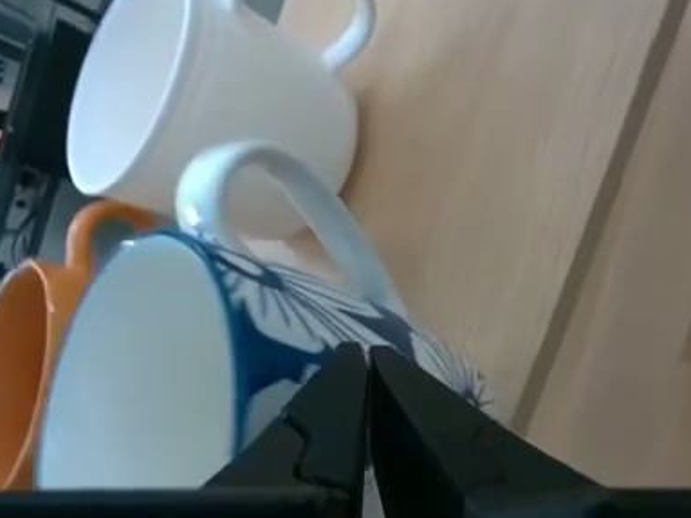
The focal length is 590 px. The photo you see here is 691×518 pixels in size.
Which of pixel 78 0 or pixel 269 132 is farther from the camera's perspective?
pixel 78 0

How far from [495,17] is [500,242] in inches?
3.33

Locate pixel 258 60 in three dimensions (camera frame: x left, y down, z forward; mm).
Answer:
(29, -66, 195)

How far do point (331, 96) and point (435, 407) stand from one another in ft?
0.551

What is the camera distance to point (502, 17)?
0.693 feet

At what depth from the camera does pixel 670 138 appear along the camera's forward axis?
30.6cm

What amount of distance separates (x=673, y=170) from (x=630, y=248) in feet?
0.142

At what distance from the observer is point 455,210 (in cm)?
20.6

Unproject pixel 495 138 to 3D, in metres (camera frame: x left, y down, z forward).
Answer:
(-0.050, -0.041, 0.202)

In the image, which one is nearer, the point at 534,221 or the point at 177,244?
the point at 177,244

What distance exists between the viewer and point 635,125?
17.7cm

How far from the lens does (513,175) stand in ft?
0.634

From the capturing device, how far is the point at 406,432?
75 mm

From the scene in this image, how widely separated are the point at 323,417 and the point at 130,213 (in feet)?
0.606

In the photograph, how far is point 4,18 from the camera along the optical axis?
8.309ft

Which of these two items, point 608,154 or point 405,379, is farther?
point 608,154

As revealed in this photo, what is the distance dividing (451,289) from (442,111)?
0.068 m

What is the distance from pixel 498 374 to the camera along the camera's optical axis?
0.591 ft

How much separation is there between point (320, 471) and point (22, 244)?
127.10 inches

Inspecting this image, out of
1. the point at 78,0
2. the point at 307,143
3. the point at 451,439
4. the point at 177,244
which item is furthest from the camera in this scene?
the point at 78,0

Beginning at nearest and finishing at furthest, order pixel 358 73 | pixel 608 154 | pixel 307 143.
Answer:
pixel 608 154
pixel 307 143
pixel 358 73

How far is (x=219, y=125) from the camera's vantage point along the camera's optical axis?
0.186m

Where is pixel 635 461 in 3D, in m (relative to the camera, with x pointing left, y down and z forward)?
(-0.137, 0.096, 0.281)
